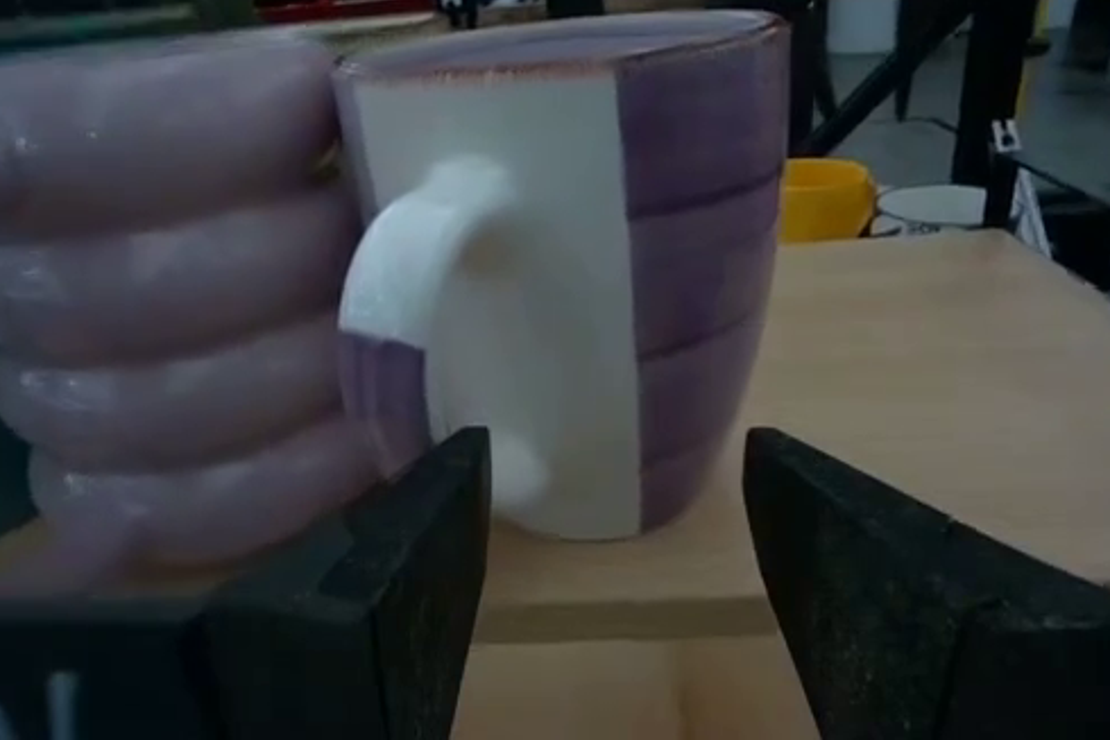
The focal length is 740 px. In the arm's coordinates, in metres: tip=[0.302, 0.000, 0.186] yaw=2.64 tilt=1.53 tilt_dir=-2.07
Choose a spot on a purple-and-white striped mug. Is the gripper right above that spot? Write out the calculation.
Purple-and-white striped mug: pixel (594, 265)
Going straight down, the gripper lands at: (646, 693)
Error right in the picture ≈ -0.003 m
Error up in the picture ≈ 0.020 m
Picture right, in the arm's axes = (cos(yaw), sin(yaw)) = (cos(2.64), sin(2.64)) = (-0.877, 0.481)
Picture up, in the arm's axes = (-sin(yaw), cos(yaw)) = (-0.481, -0.877)
Move = error right × picture right + error up × picture up = -0.003 × (-0.877, 0.481) + 0.020 × (-0.481, -0.877) = (-0.007, -0.019) m
Goal = tip + move = (0.302, 0.000) + (-0.007, -0.019) = (0.295, -0.019) m
Length of the move = √((-0.007)² + (-0.019)²) = 0.02025 m
Lined up (within 0.02 m)? 0.02025 ≥ 0.02, so no
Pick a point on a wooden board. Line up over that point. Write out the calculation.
Wooden board: pixel (923, 410)
Going straight down, the gripper lands at: (646, 693)
Error right in the picture ≈ 0.084 m
Error up in the picture ≈ 0.082 m
Picture right, in the arm's axes = (cos(yaw), sin(yaw)) = (cos(2.64), sin(2.64)) = (-0.877, 0.481)
Picture up, in the arm's axes = (-sin(yaw), cos(yaw)) = (-0.481, -0.877)
Move = error right × picture right + error up × picture up = 0.084 × (-0.877, 0.481) + 0.082 × (-0.481, -0.877) = (-0.113, -0.032) m
Goal = tip + move = (0.302, 0.000) + (-0.113, -0.032) = (0.189, -0.032) m
Length of the move = √((-0.113)² + (-0.032)²) = 0.117 m
Lined up to begin with (within 0.02 m)? 0.117 ≥ 0.02, so no
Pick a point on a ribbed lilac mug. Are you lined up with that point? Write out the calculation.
Ribbed lilac mug: pixel (109, 311)
Going straight down, the gripper lands at: (646, 693)
Error right in the picture ≈ -0.091 m
Error up in the picture ≈ 0.029 m
Picture right, in the arm's axes = (cos(yaw), sin(yaw)) = (cos(2.64), sin(2.64)) = (-0.877, 0.481)
Picture up, in the arm's axes = (-sin(yaw), cos(yaw)) = (-0.481, -0.877)
Move = error right × picture right + error up × picture up = -0.091 × (-0.877, 0.481) + 0.029 × (-0.481, -0.877) = (0.066, -0.069) m
Goal = tip + move = (0.302, 0.000) + (0.066, -0.069) = (0.368, -0.069) m
Length of the move = √(0.066² + (-0.069)²) = 0.095 m
Lined up (within 0.02 m)? 0.095 ≥ 0.02, so no
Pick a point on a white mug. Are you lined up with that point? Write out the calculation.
White mug: pixel (934, 207)
Going straight down, the gripper lands at: (646, 693)
Error right in the picture ≈ 0.213 m
Error up in the picture ≈ 0.356 m
Picture right, in the arm's axes = (cos(yaw), sin(yaw)) = (cos(2.64), sin(2.64)) = (-0.877, 0.481)
Picture up, in the arm's axes = (-sin(yaw), cos(yaw)) = (-0.481, -0.877)
Move = error right × picture right + error up × picture up = 0.213 × (-0.877, 0.481) + 0.356 × (-0.481, -0.877) = (-0.358, -0.210) m
Goal = tip + move = (0.302, 0.000) + (-0.358, -0.210) = (-0.056, -0.210) m
Length of the move = √((-0.358)² + (-0.210)²) = 0.415 m
Lined up (within 0.02 m)? 0.415 ≥ 0.02, so no
